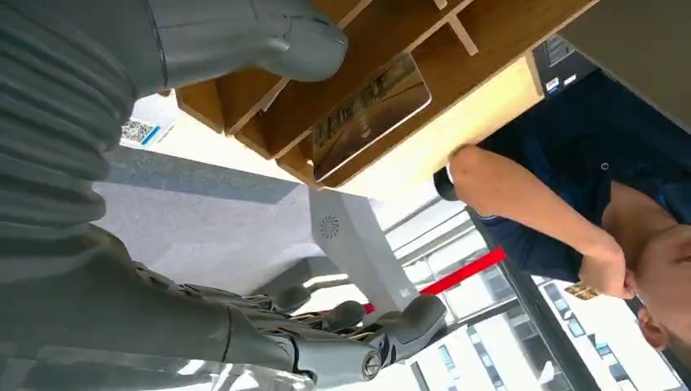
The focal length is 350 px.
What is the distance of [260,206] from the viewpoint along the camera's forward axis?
224.8 centimetres

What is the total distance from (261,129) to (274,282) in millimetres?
3655

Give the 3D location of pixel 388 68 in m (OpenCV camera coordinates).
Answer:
(0.018, -0.056, 0.153)

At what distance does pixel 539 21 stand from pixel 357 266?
3.869 ft

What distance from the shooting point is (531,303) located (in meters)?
2.614

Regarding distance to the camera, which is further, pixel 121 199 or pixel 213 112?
pixel 121 199

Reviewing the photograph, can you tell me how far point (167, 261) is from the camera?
97.67 inches

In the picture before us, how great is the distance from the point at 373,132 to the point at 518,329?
347.1 cm

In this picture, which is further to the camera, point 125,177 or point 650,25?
point 125,177

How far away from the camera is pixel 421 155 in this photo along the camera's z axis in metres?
0.545

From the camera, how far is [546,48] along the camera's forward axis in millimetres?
392

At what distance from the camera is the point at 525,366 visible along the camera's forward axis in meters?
2.998

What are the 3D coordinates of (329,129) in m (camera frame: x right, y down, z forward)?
(-0.007, -0.031, 0.158)

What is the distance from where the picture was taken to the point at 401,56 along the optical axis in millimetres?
149

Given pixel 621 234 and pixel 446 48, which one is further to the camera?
pixel 621 234

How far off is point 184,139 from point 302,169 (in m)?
0.184

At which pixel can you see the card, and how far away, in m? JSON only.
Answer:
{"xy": [372, 115], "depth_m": 0.141}

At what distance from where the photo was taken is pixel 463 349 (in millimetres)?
3257
